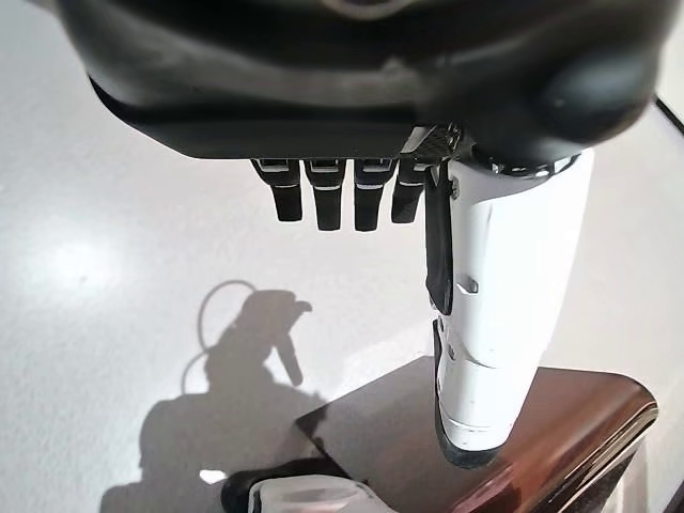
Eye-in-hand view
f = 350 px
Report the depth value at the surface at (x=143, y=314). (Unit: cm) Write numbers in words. fifty-three centimetres
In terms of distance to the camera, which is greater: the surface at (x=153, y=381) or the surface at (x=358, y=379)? the surface at (x=358, y=379)
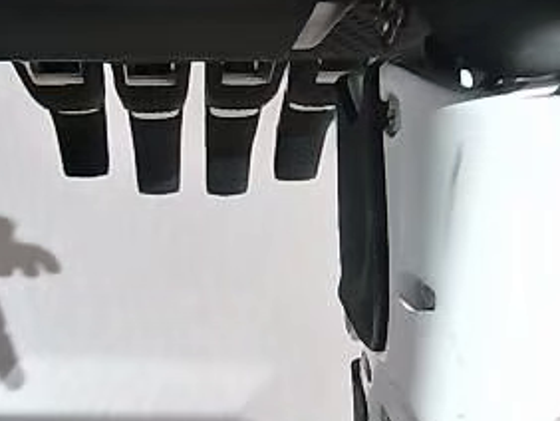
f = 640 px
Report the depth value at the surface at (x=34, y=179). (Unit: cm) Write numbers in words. fifty-nine centimetres
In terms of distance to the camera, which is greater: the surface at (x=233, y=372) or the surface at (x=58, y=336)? the surface at (x=233, y=372)
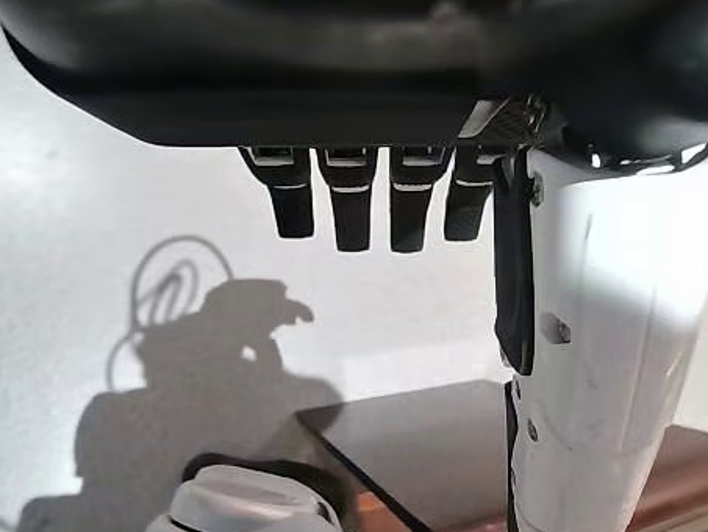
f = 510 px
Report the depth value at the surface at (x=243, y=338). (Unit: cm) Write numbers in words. fifty-nine centimetres
